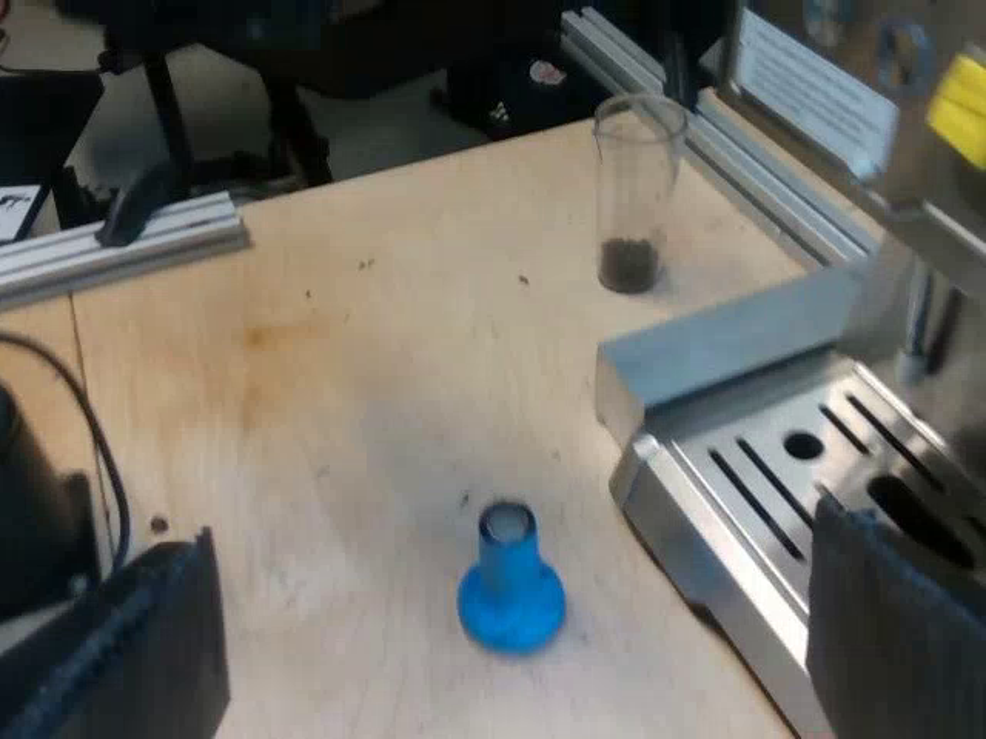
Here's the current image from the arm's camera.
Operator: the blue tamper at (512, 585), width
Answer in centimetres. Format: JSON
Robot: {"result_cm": 4.4}
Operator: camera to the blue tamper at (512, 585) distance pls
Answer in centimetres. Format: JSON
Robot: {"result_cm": 40.6}
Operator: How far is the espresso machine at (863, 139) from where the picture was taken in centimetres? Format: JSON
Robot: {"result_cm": 26.7}
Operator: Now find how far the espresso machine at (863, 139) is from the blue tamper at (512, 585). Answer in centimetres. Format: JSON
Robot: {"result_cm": 23.1}
